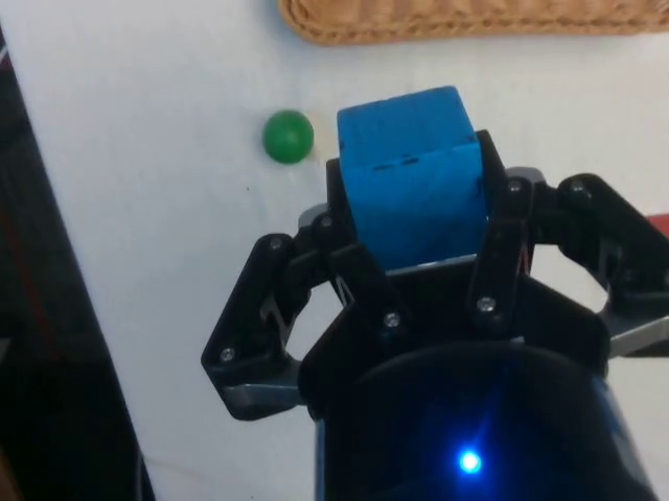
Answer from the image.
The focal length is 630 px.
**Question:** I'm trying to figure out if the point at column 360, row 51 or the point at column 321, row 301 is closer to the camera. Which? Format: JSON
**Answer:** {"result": "point at column 360, row 51"}

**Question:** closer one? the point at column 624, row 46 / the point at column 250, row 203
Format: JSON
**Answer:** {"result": "point at column 624, row 46"}

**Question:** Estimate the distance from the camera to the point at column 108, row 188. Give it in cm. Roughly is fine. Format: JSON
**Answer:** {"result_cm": 58}

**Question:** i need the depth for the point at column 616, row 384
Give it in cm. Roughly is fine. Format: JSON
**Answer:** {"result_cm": 67}

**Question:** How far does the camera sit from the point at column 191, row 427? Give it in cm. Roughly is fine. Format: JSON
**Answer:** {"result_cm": 73}

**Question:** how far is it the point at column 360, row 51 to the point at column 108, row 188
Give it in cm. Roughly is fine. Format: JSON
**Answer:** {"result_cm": 26}

